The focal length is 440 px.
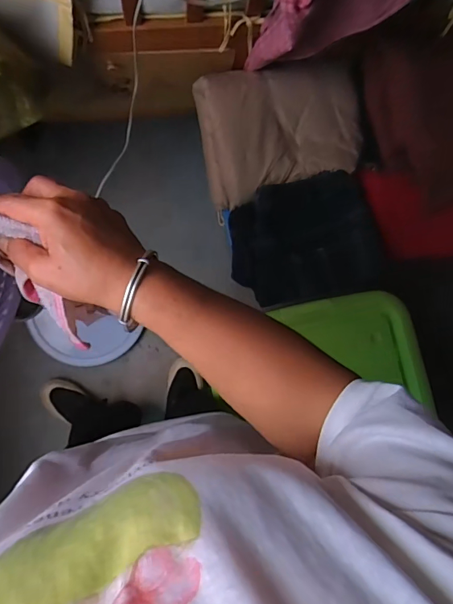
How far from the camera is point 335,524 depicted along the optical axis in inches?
7.86

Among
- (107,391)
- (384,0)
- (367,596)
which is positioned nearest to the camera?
(367,596)

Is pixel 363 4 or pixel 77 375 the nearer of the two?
pixel 363 4

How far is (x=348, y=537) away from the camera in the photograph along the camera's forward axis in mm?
192

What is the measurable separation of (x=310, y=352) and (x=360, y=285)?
0.652m

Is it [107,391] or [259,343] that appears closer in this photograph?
[259,343]

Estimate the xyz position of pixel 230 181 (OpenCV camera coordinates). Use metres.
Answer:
(0.009, -0.248, 0.898)

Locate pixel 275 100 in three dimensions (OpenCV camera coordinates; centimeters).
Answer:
(10.0, -40.8, 88.5)

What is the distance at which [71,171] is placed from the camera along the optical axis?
4.529ft

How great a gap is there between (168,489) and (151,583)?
0.163 feet

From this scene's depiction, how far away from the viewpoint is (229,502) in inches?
8.58

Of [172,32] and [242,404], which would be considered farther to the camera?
[172,32]

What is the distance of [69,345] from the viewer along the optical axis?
122.4 centimetres

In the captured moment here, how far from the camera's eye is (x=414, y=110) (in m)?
0.828

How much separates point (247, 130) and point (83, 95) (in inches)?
13.71

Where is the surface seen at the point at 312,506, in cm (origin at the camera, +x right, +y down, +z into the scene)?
(4.2, 10.0, 21.3)

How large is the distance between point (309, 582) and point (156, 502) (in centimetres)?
8.7

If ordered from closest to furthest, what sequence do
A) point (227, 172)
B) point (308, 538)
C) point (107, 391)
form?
1. point (308, 538)
2. point (227, 172)
3. point (107, 391)

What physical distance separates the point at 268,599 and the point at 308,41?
2.548ft

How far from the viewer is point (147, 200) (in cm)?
131.2

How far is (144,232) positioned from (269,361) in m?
1.116

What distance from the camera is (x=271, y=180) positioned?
0.890m

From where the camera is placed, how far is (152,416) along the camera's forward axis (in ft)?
4.262
